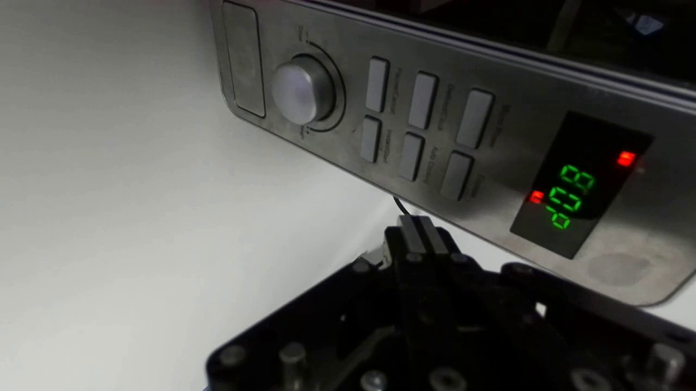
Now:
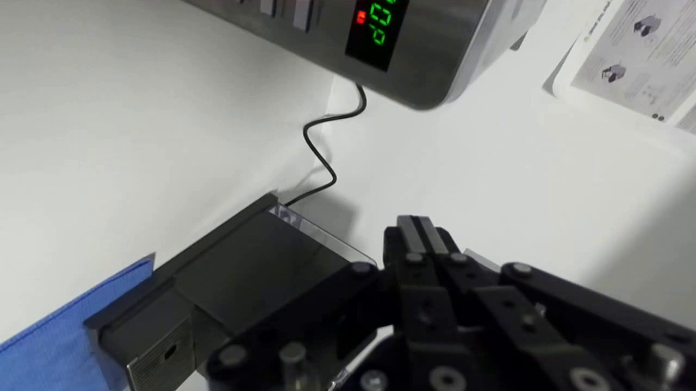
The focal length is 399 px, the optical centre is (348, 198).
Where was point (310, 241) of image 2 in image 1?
hidden
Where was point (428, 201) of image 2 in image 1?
hidden
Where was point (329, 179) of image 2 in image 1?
hidden
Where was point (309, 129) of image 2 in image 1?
hidden
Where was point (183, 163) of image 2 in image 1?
[285, 254]
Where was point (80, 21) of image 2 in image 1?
[198, 161]
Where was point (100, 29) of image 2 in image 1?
[215, 162]
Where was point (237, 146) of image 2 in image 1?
[332, 225]
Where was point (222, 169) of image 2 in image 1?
[318, 248]
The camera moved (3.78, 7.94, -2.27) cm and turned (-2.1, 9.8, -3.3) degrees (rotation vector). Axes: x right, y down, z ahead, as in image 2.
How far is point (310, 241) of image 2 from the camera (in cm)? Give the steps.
Match in image 1: hidden, so can't triangulate
Estimated depth ≈ 67.7 cm
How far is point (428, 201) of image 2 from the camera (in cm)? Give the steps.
Match in image 1: hidden, so can't triangulate
Estimated depth ≈ 71.5 cm
